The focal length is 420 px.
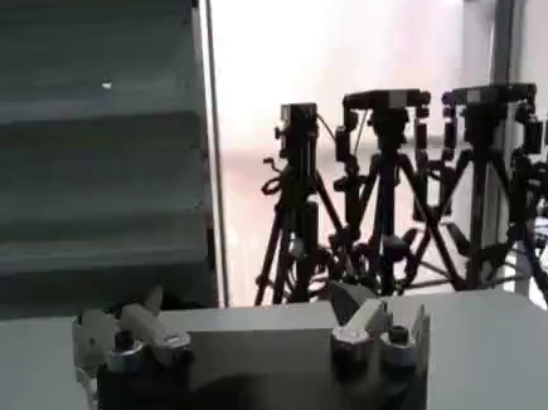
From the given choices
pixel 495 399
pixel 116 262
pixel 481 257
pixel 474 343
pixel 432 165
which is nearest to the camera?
pixel 495 399

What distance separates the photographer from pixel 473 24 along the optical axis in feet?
5.317

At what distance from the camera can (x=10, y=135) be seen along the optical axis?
126.2cm

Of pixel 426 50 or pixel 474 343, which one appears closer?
pixel 474 343

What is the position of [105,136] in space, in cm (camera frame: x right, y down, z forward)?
(-54.2, -22.0, 129.5)

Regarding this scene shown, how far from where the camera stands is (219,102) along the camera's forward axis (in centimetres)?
151.1

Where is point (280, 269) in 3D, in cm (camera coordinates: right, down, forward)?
(1.5, 17.8, 115.2)

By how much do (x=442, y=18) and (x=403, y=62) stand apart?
21.1cm

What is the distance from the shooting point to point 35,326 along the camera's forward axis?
50.8cm

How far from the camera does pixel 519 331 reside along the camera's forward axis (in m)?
0.479

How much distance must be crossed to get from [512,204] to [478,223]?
0.395 feet

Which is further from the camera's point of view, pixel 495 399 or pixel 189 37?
pixel 189 37

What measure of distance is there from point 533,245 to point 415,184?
339 mm

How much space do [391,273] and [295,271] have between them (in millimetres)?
304

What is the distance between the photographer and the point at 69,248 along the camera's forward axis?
1040 mm

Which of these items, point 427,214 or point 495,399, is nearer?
point 495,399

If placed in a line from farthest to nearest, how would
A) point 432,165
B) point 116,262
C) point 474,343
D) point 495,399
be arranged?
point 432,165, point 116,262, point 474,343, point 495,399

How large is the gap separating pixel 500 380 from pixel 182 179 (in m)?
1.105

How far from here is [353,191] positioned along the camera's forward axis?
1.166m

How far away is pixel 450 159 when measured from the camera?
1396 millimetres

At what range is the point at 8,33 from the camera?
1242 mm

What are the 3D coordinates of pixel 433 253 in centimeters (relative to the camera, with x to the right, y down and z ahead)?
(54.4, 16.6, 147.7)

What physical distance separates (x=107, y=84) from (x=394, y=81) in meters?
1.042
